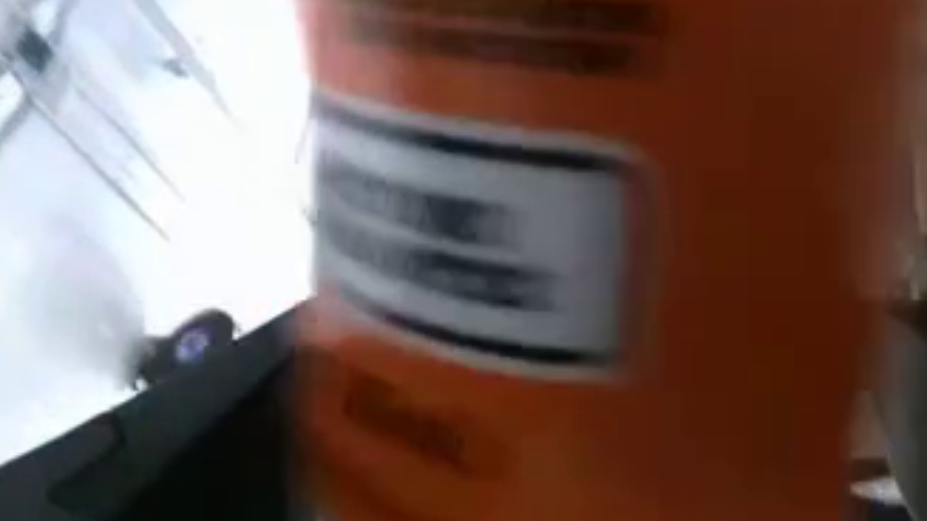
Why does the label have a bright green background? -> It's white or pale grey, not green.
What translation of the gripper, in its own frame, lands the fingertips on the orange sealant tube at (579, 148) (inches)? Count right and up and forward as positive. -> [-0.2, 1.3, -1.2]
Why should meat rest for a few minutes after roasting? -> Resting lets the juices settle so that less runs out when the meat is cut.
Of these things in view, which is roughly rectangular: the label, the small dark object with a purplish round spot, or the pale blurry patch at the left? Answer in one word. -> Label
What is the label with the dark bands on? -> The label is on the side of a rounded orange container.
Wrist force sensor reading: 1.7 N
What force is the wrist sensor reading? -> The wrist sensor reads 1.7 N.
